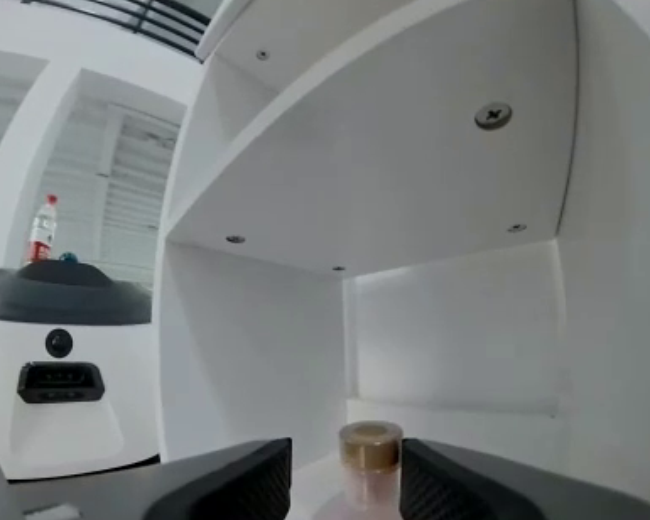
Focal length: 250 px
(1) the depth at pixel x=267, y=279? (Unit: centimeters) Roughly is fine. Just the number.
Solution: 26
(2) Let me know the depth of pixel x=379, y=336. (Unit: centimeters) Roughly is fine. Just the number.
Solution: 31
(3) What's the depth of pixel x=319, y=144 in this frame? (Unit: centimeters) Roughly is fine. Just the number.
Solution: 11
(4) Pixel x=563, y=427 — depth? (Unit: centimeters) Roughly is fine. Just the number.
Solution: 14
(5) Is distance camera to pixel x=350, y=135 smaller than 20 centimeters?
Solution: yes
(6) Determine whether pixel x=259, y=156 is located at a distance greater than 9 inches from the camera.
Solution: no
